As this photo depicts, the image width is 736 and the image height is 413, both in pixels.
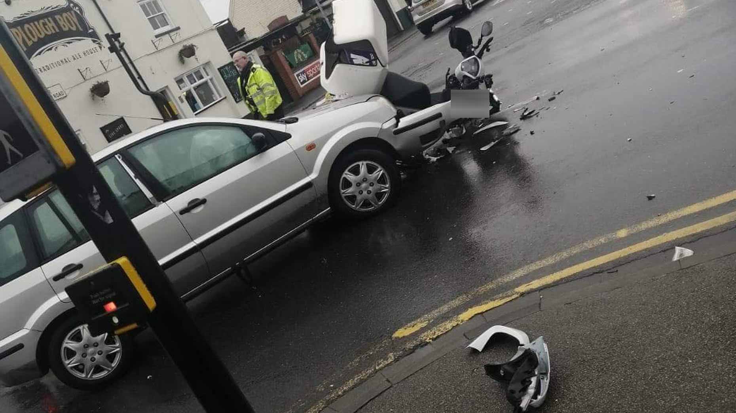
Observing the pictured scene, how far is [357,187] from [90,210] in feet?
12.4

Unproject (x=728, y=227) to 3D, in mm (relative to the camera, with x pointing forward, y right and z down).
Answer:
(3799, 2339, 134)

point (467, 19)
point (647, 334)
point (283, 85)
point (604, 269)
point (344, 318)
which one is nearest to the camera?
point (647, 334)

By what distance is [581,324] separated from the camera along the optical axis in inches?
138

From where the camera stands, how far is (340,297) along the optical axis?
511 cm

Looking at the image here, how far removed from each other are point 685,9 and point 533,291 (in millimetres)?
7019

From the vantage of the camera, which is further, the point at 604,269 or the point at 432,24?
the point at 432,24

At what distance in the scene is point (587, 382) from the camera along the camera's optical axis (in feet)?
10.2

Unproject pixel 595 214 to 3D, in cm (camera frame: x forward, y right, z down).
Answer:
(466, 181, 6)

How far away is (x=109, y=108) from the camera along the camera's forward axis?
20.1 m

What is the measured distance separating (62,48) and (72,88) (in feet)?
4.45

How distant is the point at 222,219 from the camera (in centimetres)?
536

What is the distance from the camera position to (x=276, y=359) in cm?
464

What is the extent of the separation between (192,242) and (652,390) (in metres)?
3.83

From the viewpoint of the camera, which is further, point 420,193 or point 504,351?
point 420,193

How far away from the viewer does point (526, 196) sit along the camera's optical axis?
5.48 metres

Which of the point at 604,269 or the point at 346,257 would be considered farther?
the point at 346,257

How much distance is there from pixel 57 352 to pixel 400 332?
293 centimetres

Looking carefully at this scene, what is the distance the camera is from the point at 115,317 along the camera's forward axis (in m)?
2.42

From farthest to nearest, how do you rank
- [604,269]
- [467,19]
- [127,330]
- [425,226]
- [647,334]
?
[467,19] > [425,226] > [604,269] > [647,334] > [127,330]

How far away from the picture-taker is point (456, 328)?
403 centimetres

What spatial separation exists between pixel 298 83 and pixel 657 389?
27244mm

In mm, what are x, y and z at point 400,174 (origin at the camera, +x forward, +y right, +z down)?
(6750, 377, -370)
